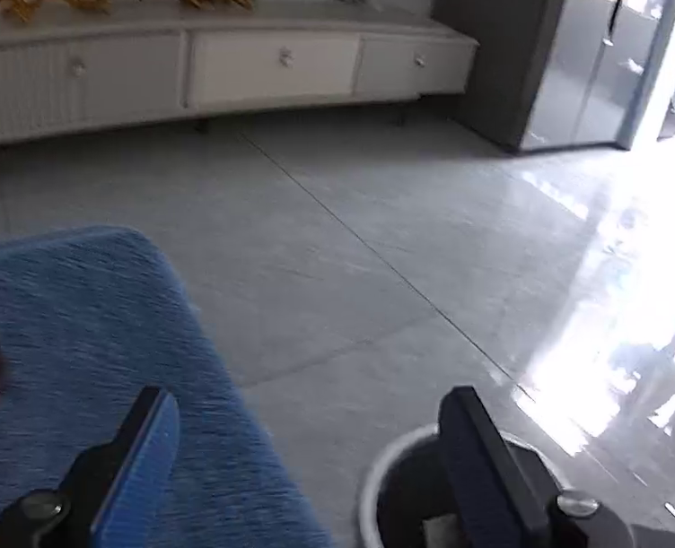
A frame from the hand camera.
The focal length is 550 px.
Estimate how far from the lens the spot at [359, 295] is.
120 cm
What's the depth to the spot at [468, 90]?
215 cm
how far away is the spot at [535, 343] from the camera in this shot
118 cm
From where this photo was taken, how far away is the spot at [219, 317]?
106 cm
